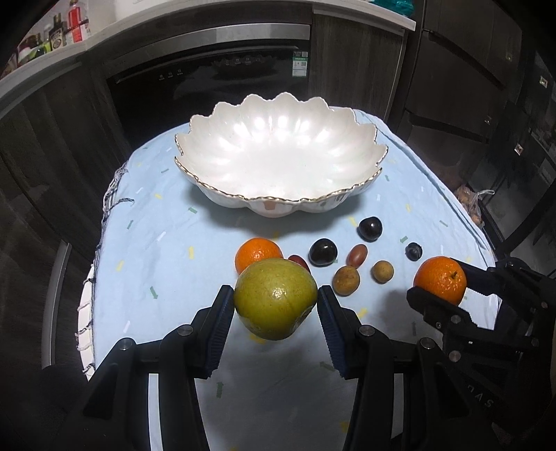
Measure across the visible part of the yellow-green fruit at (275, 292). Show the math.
Physical size ≈ 4.4 cm
Endpoints: (247, 327), (298, 264)
Apparent size = √((298 − 247)² + (327 − 264)²) = 81 px
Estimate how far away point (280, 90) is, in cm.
52.3
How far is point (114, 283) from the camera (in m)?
0.191
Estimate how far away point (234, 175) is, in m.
0.285
